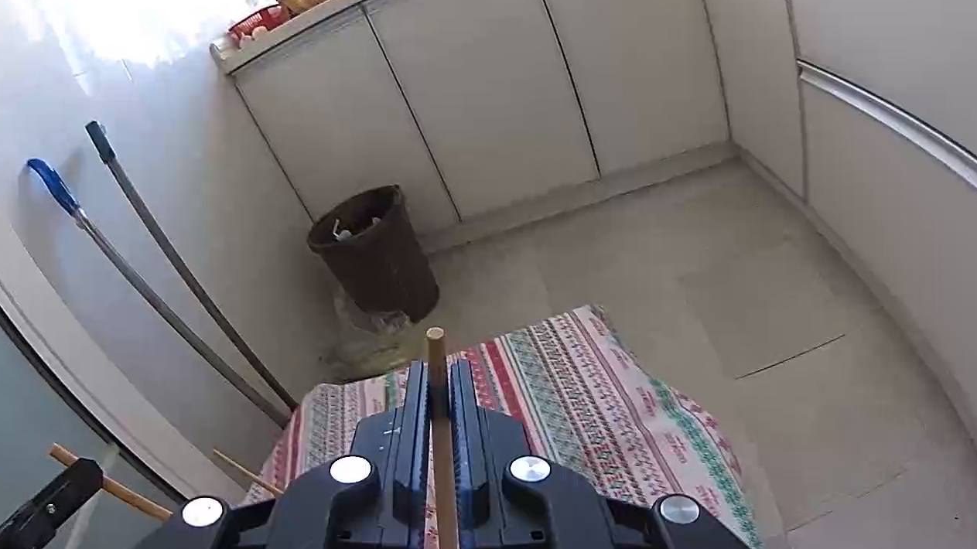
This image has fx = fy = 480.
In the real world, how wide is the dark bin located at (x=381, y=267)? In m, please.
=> 0.208 m
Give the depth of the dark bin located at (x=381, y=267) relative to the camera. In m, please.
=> 1.066 m
